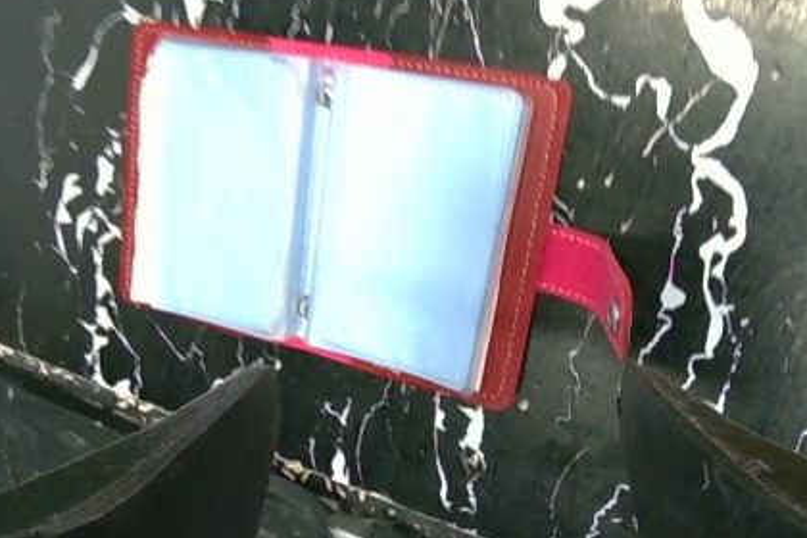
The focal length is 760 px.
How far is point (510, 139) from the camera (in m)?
0.22
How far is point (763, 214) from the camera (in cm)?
21.1
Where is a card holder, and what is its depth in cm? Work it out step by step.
Location: (335, 202)
Edge pixels: (355, 366), (399, 56)
Apparent size = √((399 − 355)² + (366 − 56)²) = 313 px
Actual size ≈ 10.4 cm
Depth = focal length × actual size / apparent size = 760 × 10.4 / 313 = 25.3 cm
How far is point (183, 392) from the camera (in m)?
0.30
